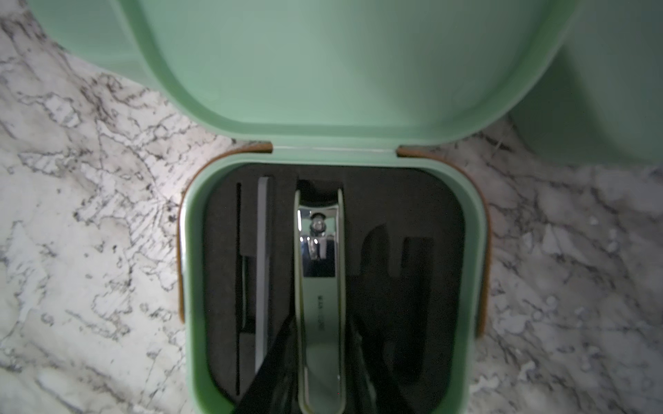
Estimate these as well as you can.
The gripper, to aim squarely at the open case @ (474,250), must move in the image up.
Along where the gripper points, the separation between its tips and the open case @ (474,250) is 0.4 inches.
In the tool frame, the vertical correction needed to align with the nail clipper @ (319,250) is 1.4 inches up.
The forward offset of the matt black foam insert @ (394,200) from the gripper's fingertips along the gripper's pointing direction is 0.7 inches.
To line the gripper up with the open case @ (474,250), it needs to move 2.3 inches to the right.
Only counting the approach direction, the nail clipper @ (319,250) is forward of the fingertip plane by 0.2 inches.
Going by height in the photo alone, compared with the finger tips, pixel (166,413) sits lower.
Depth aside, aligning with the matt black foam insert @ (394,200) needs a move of 1.0 inches to the right and 1.9 inches up.
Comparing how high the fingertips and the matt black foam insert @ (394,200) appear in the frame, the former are lower.
